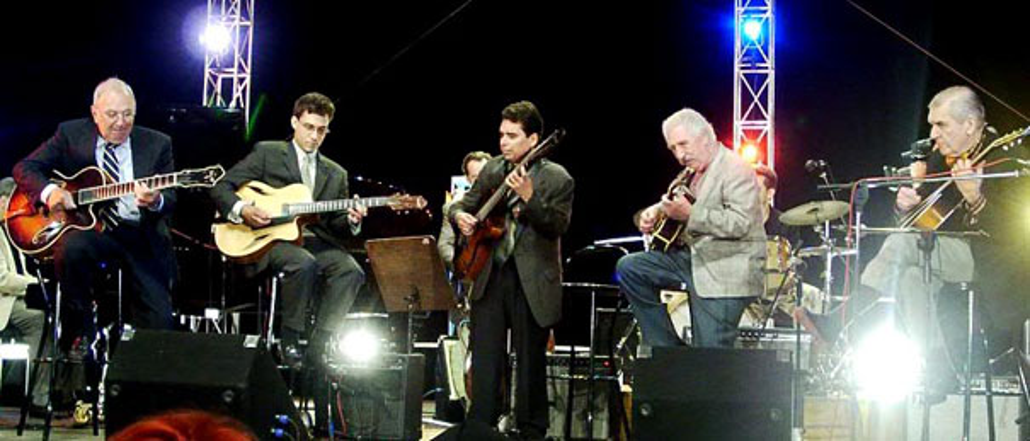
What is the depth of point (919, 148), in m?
5.56
